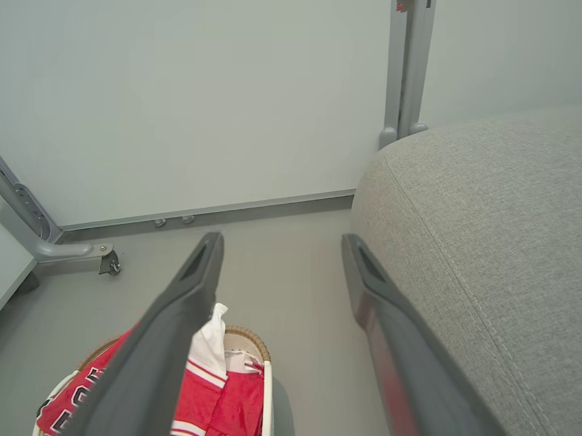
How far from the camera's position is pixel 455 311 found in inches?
9.62

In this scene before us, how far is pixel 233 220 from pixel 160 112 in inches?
14.05

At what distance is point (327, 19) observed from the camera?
0.56m

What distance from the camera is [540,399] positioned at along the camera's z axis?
181mm

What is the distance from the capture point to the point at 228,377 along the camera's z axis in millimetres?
427

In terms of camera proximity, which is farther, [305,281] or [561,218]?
[305,281]

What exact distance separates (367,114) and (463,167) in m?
0.38

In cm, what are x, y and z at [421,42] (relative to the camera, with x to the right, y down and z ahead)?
(25.7, -34.7, 59.2)

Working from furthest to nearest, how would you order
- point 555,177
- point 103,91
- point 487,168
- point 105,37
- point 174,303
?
point 103,91, point 105,37, point 487,168, point 555,177, point 174,303

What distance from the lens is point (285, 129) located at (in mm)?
685

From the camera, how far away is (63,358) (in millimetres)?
588

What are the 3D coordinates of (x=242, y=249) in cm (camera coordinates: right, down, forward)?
(-12.7, 8.3, 77.5)

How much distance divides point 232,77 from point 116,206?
1.597 ft

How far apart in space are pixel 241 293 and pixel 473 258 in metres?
0.51

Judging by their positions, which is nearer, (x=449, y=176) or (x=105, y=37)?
(x=449, y=176)

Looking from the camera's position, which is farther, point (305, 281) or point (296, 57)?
point (305, 281)

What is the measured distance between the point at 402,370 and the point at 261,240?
2.415ft

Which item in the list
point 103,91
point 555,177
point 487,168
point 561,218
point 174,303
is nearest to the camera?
point 174,303

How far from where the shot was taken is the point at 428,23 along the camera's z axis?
0.57m

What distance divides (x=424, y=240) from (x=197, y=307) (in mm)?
269

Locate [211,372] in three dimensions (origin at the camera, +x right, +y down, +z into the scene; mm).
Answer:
(-118, 229, 430)

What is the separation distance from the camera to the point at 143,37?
21.67 inches

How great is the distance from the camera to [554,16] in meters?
0.57
